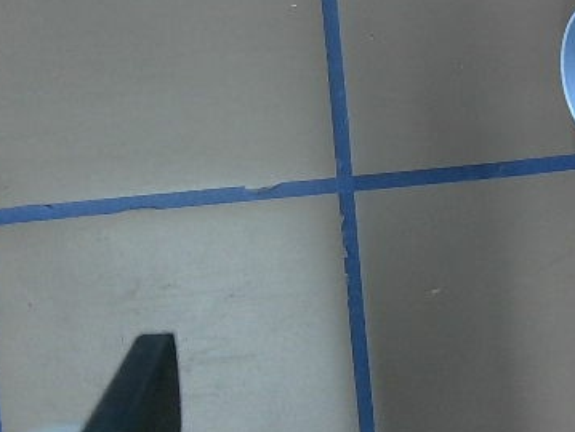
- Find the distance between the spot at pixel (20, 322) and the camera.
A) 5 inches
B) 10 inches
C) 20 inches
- C
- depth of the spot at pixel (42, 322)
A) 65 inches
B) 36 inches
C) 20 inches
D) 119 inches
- C
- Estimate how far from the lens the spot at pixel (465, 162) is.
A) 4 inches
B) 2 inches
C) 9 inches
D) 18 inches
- D
